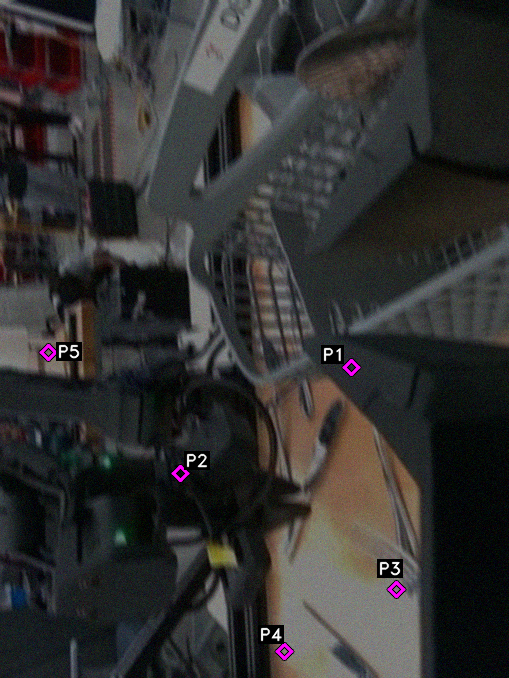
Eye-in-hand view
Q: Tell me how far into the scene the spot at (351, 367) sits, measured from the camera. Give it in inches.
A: 3.1
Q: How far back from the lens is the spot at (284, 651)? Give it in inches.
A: 20.2
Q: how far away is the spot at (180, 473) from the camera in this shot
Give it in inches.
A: 14.3
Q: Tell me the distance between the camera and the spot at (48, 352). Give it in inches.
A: 79.3
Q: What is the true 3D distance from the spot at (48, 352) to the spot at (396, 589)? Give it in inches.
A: 76.6
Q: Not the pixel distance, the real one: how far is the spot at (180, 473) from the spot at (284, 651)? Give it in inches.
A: 11.9
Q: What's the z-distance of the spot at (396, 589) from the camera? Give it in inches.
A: 14.3
